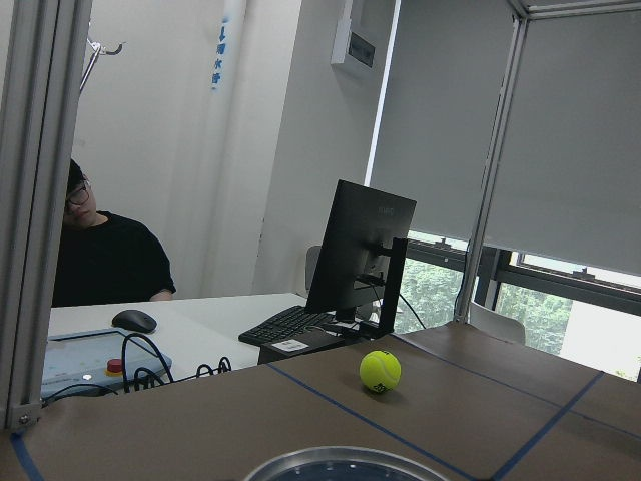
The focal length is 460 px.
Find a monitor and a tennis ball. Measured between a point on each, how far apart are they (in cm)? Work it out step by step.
Monitor: pixel (362, 256), depth: about 122.3 cm
Tennis ball: pixel (379, 370), depth: about 75.8 cm
Difference in the image plane: about 17.3 cm
Depth difference = 122.3 - 75.8 = 46.5 cm
Distance = sqrt(difference in the image plane^2 + depth difference^2) = sqrt(17.3^2 + 46.5^2) = 49.6 cm
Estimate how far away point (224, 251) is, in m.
2.582
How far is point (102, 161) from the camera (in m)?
2.342
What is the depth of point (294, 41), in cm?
236.4
